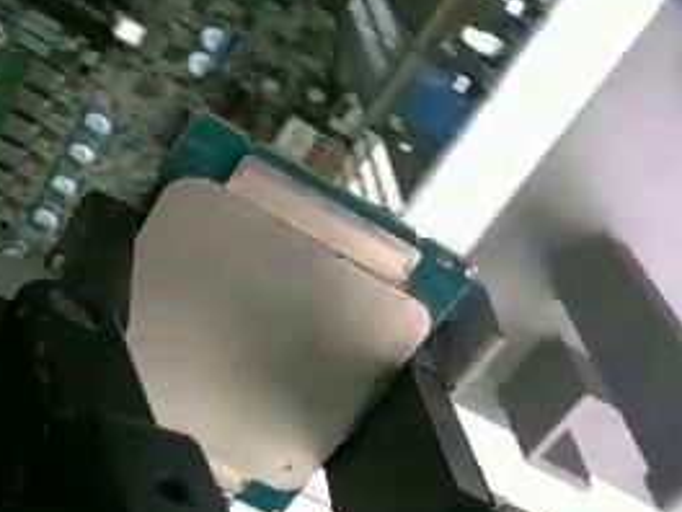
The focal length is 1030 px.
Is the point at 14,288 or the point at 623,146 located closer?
the point at 14,288

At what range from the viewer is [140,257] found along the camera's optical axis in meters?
0.136

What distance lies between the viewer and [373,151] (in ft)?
1.039

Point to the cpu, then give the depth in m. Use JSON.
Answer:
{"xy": [280, 321], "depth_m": 0.143}

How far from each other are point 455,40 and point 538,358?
0.689ft

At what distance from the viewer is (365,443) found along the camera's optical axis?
149 mm

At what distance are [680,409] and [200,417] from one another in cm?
20.5

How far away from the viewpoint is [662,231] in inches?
16.15

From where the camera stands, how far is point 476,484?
0.425 ft

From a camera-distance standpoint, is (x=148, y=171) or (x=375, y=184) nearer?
(x=375, y=184)

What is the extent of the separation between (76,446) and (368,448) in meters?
0.070

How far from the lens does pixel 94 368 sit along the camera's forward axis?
0.322 feet

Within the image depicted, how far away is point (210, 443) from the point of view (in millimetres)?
150

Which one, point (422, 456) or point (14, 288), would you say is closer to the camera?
point (14, 288)

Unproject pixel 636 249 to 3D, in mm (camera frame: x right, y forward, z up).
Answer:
(111, 413, 1)

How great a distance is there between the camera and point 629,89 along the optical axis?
1.268 ft

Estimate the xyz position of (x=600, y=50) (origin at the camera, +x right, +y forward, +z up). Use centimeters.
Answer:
(4.8, 20.8, 3.8)

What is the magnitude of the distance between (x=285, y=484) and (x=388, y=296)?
3.5cm
